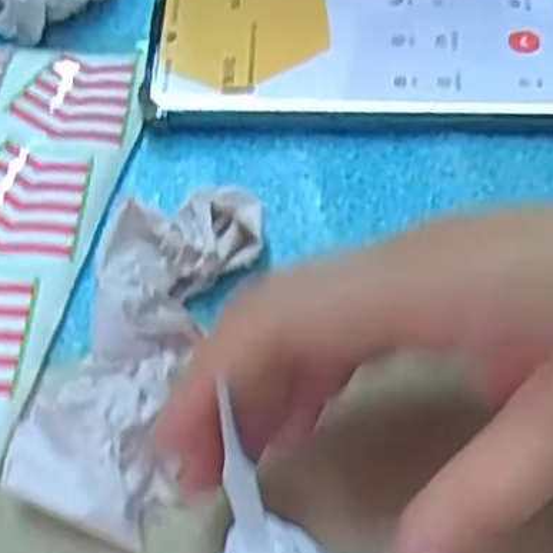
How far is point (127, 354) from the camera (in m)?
0.259
